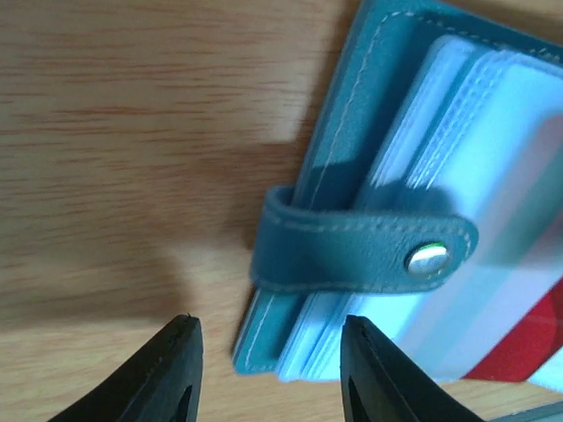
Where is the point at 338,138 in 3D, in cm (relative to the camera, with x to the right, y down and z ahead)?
(1.1, -1.4, 7.6)

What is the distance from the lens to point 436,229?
80 millimetres

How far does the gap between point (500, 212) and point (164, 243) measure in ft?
0.244

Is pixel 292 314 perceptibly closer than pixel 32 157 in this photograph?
No

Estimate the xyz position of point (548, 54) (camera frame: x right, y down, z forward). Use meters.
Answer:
(0.053, -0.031, 0.079)

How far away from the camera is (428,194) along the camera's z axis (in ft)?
0.266

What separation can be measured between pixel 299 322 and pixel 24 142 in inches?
2.85

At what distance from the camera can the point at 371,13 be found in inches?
2.58

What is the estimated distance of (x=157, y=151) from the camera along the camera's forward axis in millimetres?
73

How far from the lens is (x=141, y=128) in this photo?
6.9 cm

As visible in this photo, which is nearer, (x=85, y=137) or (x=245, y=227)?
(x=85, y=137)

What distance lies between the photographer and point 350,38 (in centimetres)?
6.9

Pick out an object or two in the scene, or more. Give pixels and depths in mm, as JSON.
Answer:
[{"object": "snap strap", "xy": [373, 251], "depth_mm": 80}]

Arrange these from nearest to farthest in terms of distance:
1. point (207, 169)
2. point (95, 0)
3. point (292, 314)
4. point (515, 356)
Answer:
point (95, 0) → point (207, 169) → point (292, 314) → point (515, 356)

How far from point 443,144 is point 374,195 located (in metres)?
0.016

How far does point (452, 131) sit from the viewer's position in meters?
0.074

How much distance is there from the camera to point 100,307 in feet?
0.298

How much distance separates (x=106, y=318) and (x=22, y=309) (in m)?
0.018
